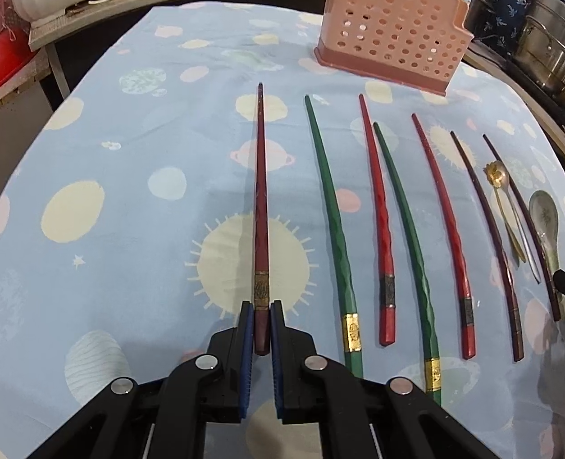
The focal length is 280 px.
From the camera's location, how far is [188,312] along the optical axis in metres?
0.130

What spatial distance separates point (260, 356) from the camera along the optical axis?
0.397 ft

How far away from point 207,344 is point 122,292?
0.179 ft

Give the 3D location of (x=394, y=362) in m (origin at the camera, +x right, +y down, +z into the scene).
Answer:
(0.062, 0.071, 0.130)

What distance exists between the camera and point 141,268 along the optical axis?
0.138 meters

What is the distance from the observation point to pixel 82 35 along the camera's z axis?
0.290 metres

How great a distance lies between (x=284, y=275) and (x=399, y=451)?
110 millimetres

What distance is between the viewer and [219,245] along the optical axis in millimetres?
153

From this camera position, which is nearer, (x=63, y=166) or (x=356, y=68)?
(x=63, y=166)

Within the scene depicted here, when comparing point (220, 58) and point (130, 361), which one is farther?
point (220, 58)

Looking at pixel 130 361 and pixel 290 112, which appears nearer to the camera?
pixel 130 361

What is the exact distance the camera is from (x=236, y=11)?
0.348 metres

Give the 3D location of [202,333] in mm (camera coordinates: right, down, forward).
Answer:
(-39, 51, 126)

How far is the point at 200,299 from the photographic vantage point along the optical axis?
5.32 inches

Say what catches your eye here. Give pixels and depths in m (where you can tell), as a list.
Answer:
- gold flower spoon [497, 178]
- ceramic spoon [544, 218]
- dark red chopstick [260, 196]: 0.172 m
- pink perforated utensil holder [392, 25]: 0.228 m
- blue planet-print cloth [117, 196]: 0.159 m

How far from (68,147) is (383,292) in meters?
0.259

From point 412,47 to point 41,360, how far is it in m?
0.433

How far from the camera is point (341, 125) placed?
22.6 cm
